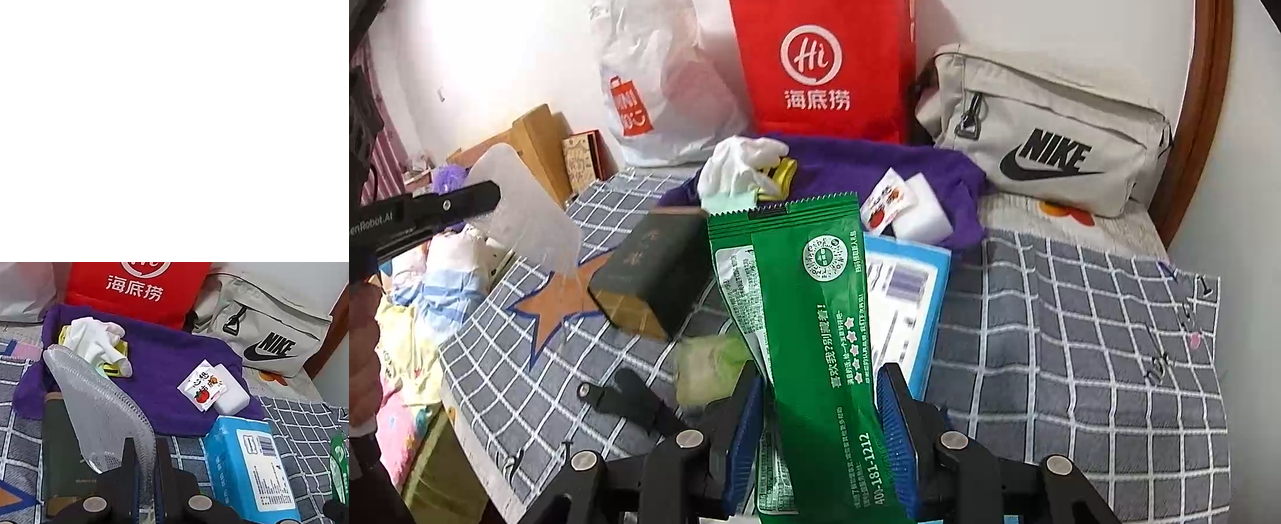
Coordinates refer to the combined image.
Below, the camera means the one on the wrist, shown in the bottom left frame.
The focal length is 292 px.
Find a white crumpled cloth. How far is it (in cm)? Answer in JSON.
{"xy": [96, 337], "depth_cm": 38.2}
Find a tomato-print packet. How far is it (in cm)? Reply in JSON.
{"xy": [210, 394], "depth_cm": 43.7}
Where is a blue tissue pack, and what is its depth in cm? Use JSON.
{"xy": [253, 470], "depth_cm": 31.1}
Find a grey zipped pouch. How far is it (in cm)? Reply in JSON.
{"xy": [267, 328], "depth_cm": 54.3}
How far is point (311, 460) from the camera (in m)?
0.437
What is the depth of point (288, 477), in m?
0.390
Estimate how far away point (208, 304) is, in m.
0.551
